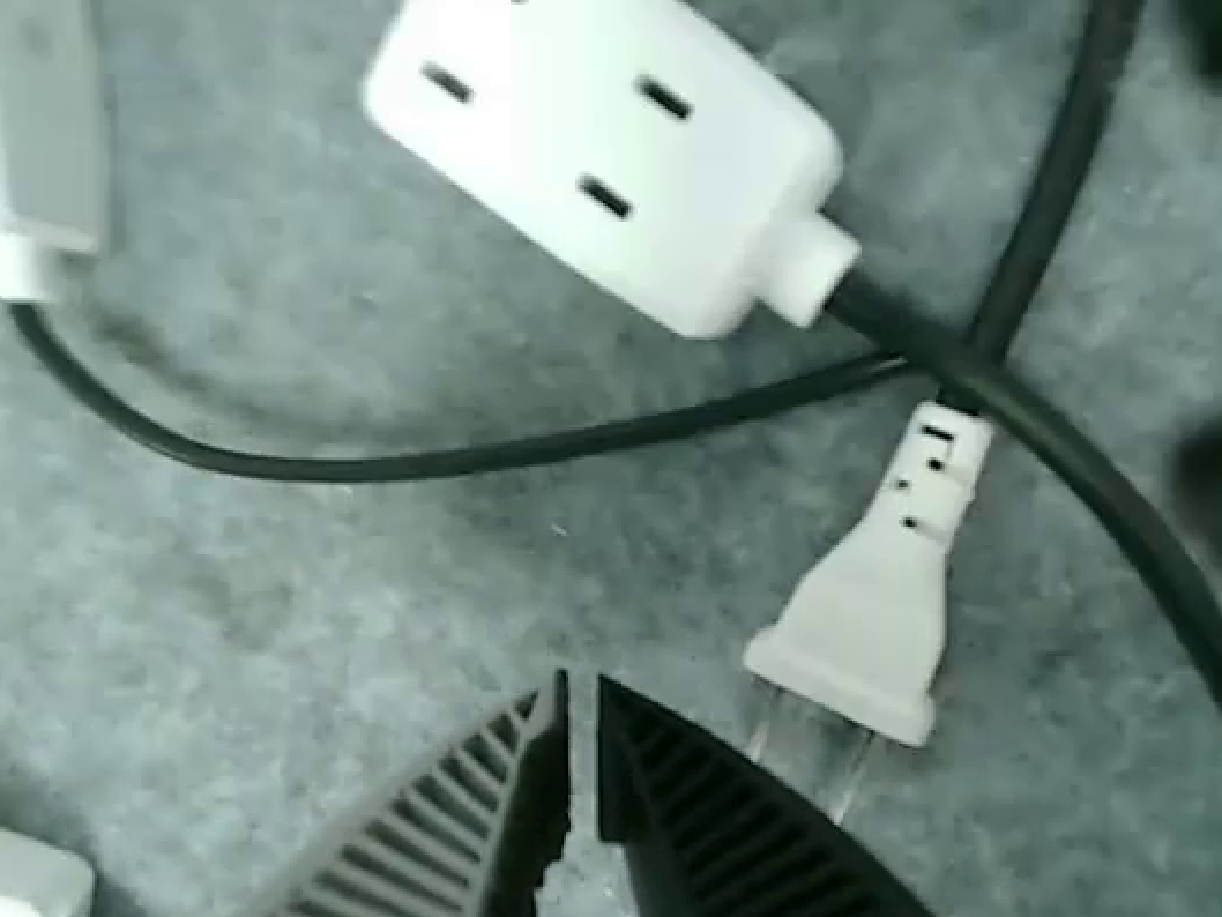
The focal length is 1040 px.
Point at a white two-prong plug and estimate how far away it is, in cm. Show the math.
Location: (858, 645)
Opposite edges: (829, 710), (968, 416)
Span in the image = √((968 - 829)² + (710 - 416)²) = 325 px
Actual span ≈ 4.1 cm
Depth = focal length × actual span / span in the image = 1040 × 4.1 / 325 = 13.1 cm
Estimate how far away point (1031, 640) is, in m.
0.133
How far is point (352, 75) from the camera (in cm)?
14.3
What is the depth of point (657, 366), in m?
0.139
